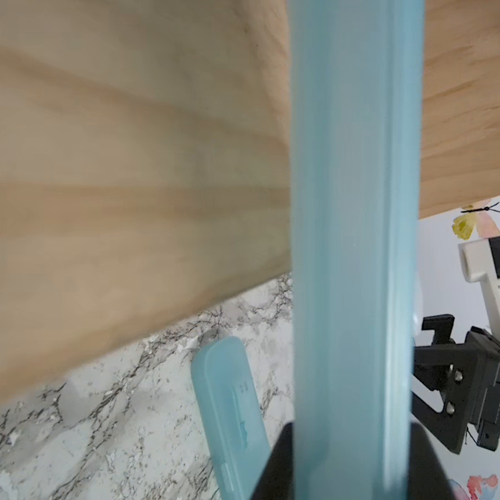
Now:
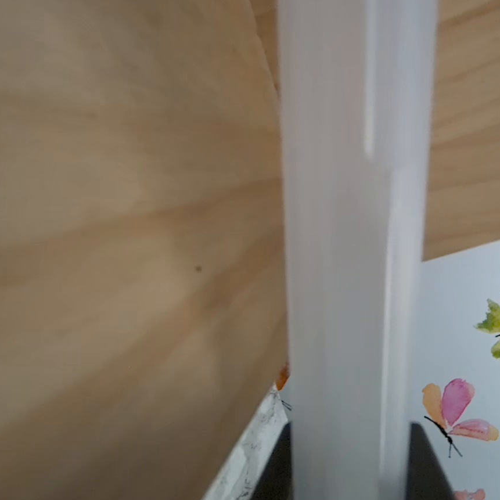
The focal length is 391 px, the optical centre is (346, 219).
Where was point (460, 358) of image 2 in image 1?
hidden
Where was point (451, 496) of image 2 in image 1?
on the gripper
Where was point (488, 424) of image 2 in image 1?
out of view
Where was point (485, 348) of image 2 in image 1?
hidden
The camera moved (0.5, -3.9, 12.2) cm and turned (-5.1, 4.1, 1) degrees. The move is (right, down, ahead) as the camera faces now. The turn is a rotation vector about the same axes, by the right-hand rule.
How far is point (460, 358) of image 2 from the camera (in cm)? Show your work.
In image 1: hidden, so can't triangulate
Depth ≈ 57.9 cm
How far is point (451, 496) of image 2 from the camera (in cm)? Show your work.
In image 1: it moves with the camera, so can't triangulate
Depth ≈ 7.0 cm
